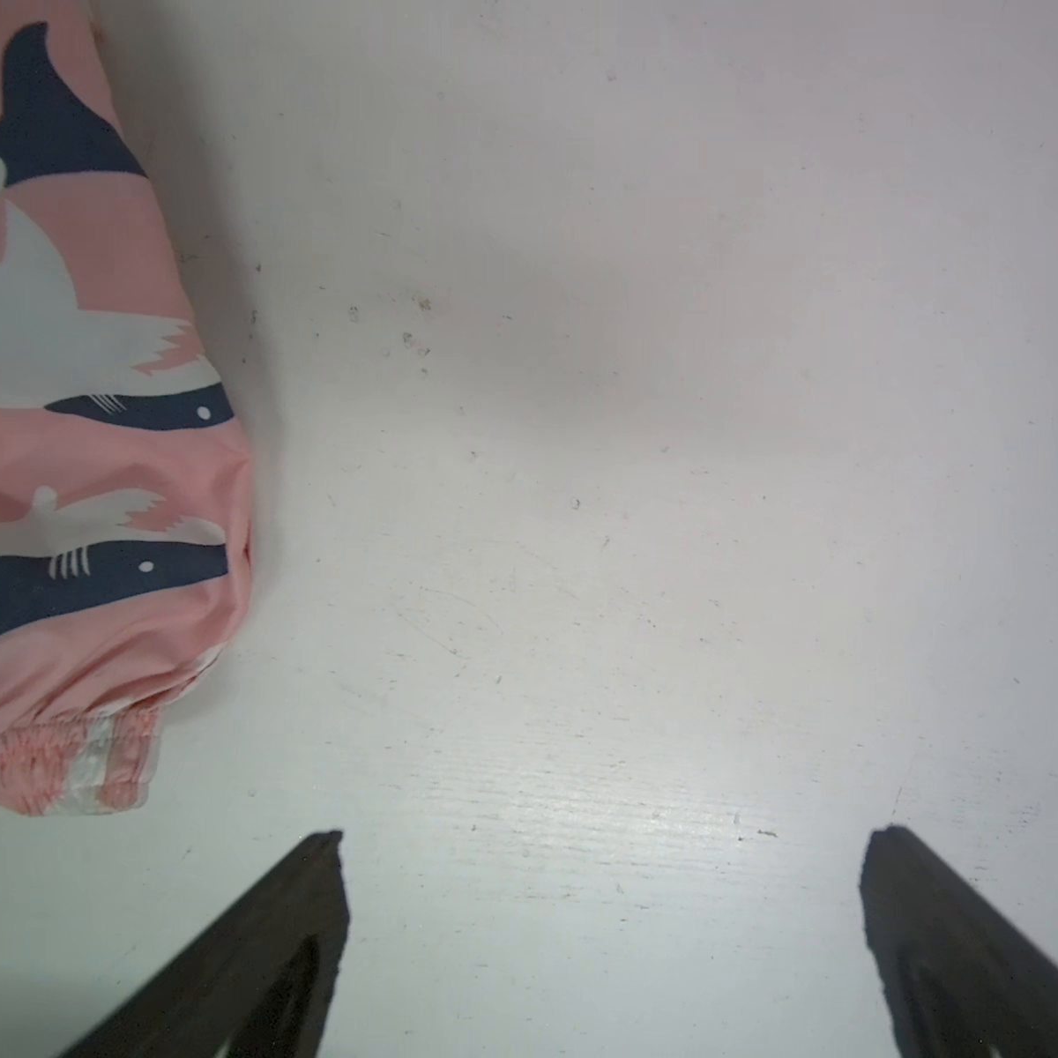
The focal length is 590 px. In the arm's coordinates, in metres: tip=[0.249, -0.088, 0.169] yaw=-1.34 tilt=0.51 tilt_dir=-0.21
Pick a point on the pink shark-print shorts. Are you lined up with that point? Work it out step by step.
Pink shark-print shorts: at (14, 465)
Where the gripper would land: (528, 645)
Error right in the picture ≈ -0.174 m
Error up in the picture ≈ 0.069 m
Picture right, in the arm's axes = (cos(yaw), sin(yaw)) = (cos(-1.34), sin(-1.34)) = (0.229, -0.973)
Picture up, in the arm's axes = (-sin(yaw), cos(yaw)) = (0.973, 0.229)
Move = error right * picture right + error up * picture up = -0.174 * (0.229, -0.973) + 0.069 * (0.973, 0.229) = (0.027, 0.185) m
New position = tip + move = (0.249, -0.088) + (0.027, 0.185) = (0.276, 0.097) m
Length of the move = sqrt(0.027^2 + 0.185^2) = 0.187 m
Lined up (within 0.02 m)? 0.187 >= 0.02, so no
